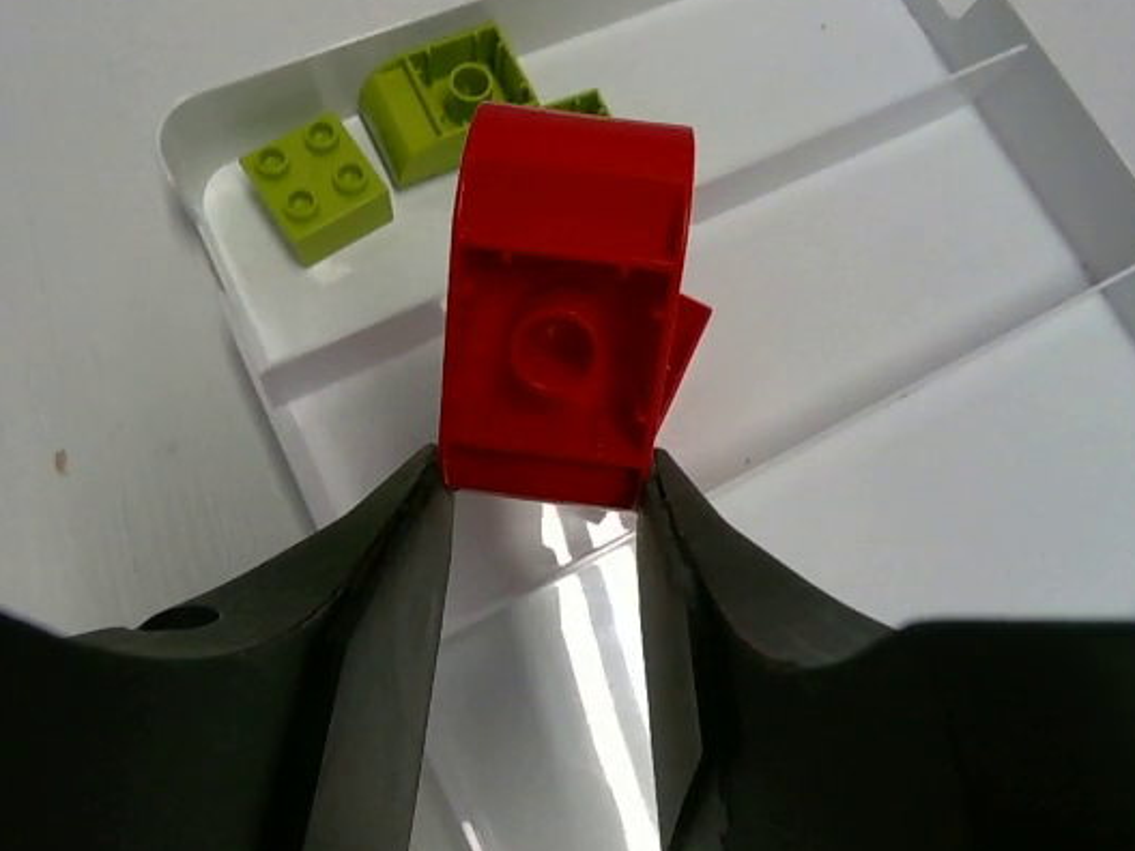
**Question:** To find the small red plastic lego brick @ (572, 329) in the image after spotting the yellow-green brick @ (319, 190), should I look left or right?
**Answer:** Right

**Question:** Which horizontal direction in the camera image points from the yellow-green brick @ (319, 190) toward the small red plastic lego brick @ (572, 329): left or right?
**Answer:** Right

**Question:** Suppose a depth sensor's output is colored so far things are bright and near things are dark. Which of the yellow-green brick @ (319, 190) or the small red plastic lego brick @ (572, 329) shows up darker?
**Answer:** The small red plastic lego brick

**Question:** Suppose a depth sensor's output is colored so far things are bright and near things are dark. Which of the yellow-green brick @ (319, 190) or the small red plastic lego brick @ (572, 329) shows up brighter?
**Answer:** The yellow-green brick

